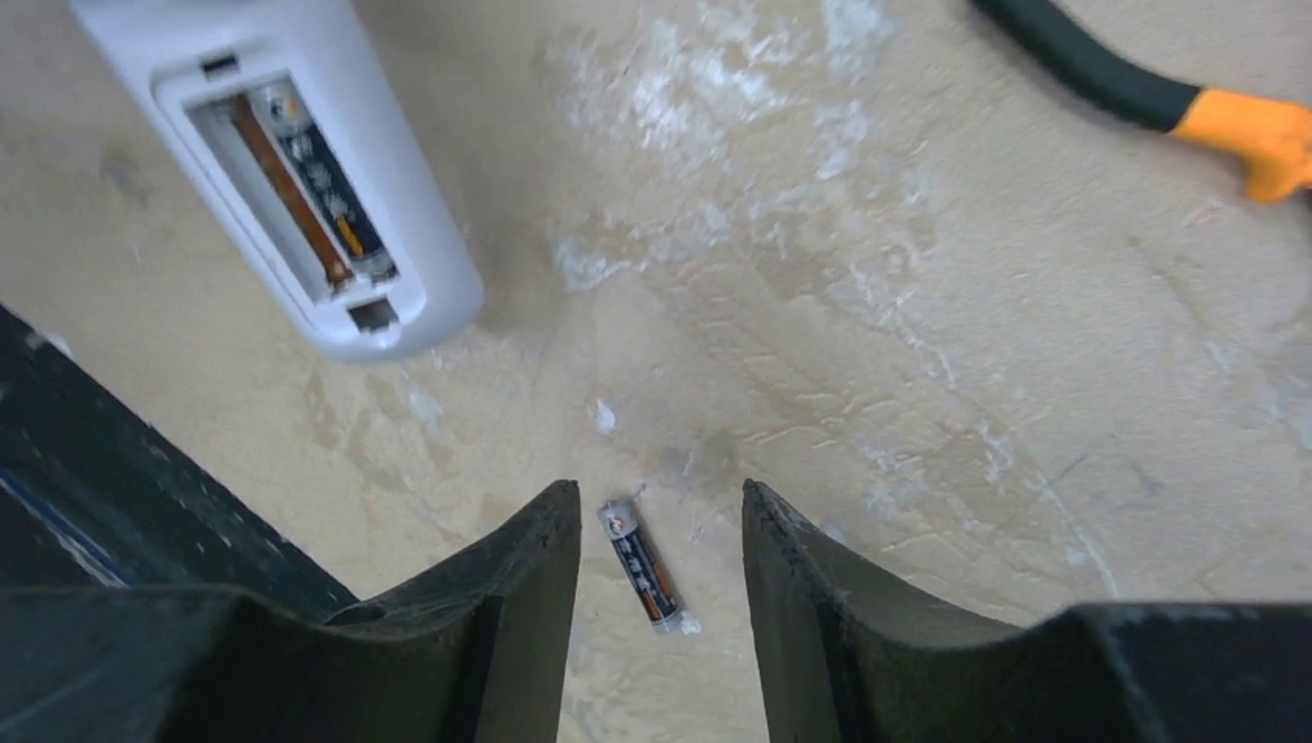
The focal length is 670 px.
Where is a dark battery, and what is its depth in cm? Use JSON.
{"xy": [616, 514], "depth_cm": 21.0}
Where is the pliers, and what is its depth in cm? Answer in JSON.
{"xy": [1246, 124], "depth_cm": 15.3}
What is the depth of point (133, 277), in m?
0.230
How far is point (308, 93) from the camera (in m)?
0.127
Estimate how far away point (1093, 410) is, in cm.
18.2
